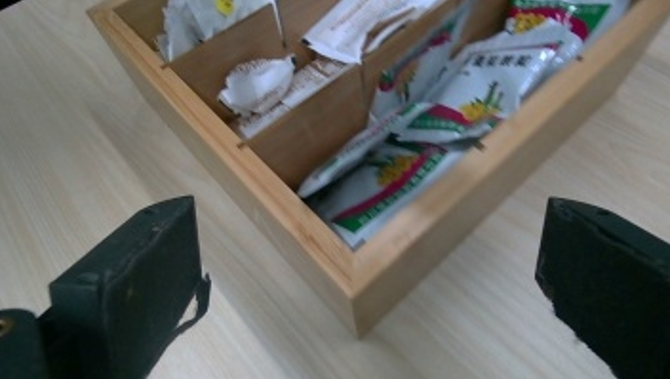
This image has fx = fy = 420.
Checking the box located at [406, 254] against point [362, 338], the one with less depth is the box located at [406, 254].
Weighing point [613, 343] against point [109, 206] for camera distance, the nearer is point [613, 343].
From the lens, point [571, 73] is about 181 mm away.
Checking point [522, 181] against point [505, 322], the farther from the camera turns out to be point [522, 181].
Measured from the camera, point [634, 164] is 240 mm away.
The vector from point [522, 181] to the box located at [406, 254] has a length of 117 mm.
